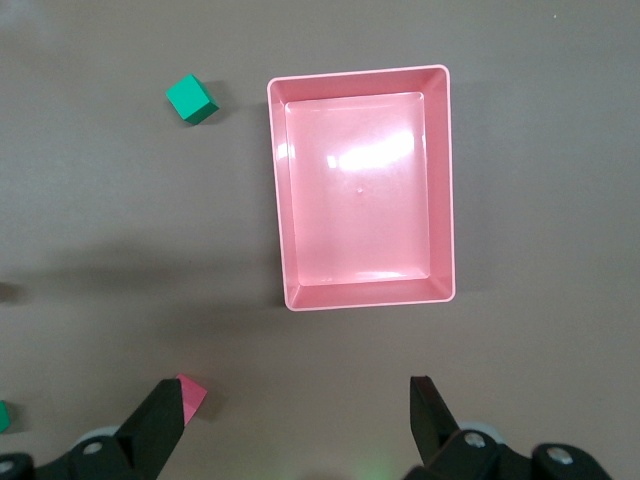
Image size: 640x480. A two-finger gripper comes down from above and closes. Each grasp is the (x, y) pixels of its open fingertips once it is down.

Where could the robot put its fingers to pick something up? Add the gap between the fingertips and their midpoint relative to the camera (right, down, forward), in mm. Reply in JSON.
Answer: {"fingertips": [[177, 114], [213, 87]], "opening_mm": 70, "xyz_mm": [-195, -215, 591]}

